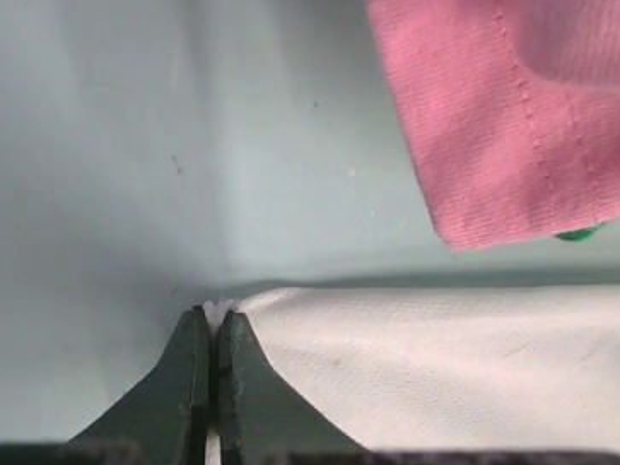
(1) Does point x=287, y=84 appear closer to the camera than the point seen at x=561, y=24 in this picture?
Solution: No
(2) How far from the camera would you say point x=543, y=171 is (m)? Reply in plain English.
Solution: That's 0.099 m.
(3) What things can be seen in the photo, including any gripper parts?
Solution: pink fabric, white cloth, gripper fingers, pale surface
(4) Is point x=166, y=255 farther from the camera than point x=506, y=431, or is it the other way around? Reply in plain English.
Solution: Point x=506, y=431, it's more distant.
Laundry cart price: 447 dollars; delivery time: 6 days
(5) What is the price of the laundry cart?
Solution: 447 dollars
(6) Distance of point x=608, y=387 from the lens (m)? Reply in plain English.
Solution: It's roughly 0.191 m from the lens.
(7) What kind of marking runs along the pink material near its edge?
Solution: lines of stitching
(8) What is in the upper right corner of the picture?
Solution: a piece of pink fabric
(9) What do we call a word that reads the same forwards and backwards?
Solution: A word that reads the same in both directions is called a palindrome.
